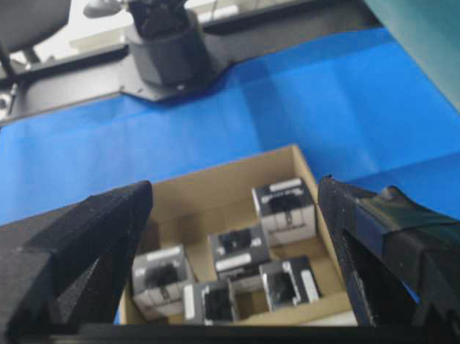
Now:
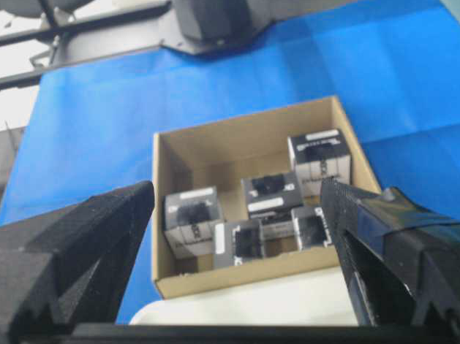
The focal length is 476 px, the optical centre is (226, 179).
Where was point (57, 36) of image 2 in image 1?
[15, 84]
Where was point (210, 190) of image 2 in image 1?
[177, 250]
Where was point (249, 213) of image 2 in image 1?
[217, 272]
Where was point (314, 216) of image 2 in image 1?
[282, 273]
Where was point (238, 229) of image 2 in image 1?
[207, 291]
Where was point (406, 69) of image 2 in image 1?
[364, 108]
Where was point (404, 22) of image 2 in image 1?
[358, 60]
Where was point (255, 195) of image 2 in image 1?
[222, 252]
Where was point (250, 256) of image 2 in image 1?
[220, 319]
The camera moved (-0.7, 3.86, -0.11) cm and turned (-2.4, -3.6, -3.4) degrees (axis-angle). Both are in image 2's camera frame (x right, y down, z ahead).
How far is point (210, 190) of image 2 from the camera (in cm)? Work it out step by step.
Same point in image 1: (177, 250)
Lens distortion: small
Corrected for the turn = (177, 250) rotated by (2.4, 3.6, 3.4) degrees = (204, 227)
Shift in y = 227 − 190 = 37 px
Pixels from centre = 227 − 179 = 48 px
Depth = (focal length × move down − pixels from centre × move ahead) / shift = (476 × 3.86 − 48 × (-0.11)) / 37 = (1837.36 − (-5.28)) / 37 = 1842.64 / 37 = 49.8 cm
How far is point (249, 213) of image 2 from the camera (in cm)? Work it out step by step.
Same point in image 1: (217, 272)
Lens distortion: small
Corrected for the turn = (217, 272) rotated by (2.4, 3.6, 3.4) degrees = (242, 252)
Shift in y = 252 − 213 = 39 px
Pixels from centre = 252 − 179 = 73 px
Depth = (focal length × move down − pixels from centre × move ahead) / shift = (476 × 3.86 − 73 × (-0.11)) / 39 = (1837.36 − (-8.03)) / 39 = 1845.39 / 39 = 47.3 cm
